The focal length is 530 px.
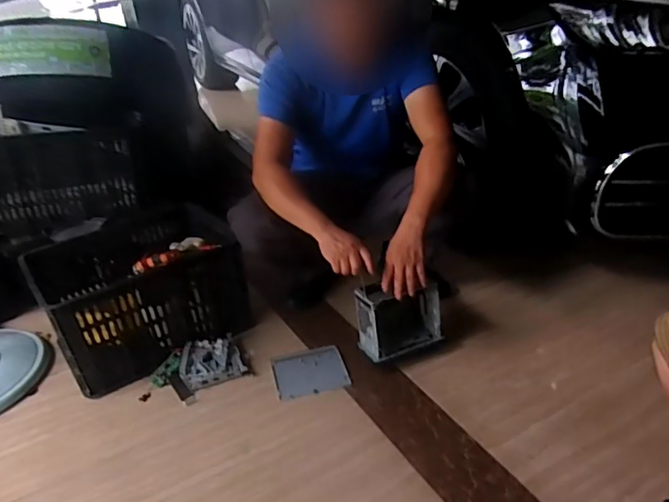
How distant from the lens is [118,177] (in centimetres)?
177.8

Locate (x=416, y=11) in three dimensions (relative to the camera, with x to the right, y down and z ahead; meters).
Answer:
(0.293, -0.853, 1.997)

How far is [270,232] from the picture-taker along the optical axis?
144.7 centimetres

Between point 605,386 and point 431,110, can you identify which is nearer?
point 605,386

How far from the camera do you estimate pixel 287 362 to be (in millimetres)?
1393

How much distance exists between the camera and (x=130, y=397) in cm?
134.4

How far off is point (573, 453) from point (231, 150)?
1.91m

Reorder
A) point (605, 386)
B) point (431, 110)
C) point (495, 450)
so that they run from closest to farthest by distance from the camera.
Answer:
point (495, 450)
point (605, 386)
point (431, 110)

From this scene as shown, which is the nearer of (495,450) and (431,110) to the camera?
(495,450)

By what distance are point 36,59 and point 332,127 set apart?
99.5cm

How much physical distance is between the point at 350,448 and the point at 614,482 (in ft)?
1.71

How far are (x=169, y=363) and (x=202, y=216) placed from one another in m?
0.44

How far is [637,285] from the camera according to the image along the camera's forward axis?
1.48 m

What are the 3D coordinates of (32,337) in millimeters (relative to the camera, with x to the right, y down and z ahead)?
(-936, 270, 1606)

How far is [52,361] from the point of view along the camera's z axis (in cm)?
153.7

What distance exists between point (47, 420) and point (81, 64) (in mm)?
1127

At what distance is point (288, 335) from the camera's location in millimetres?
1508

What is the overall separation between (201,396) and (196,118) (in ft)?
4.41

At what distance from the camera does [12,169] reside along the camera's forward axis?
1783 mm

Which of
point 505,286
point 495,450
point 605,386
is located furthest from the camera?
point 505,286

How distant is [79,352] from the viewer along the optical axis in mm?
1285

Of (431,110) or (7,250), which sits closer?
(431,110)

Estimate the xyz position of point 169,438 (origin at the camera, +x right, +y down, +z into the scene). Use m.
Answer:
(-0.391, 0.443, 1.207)
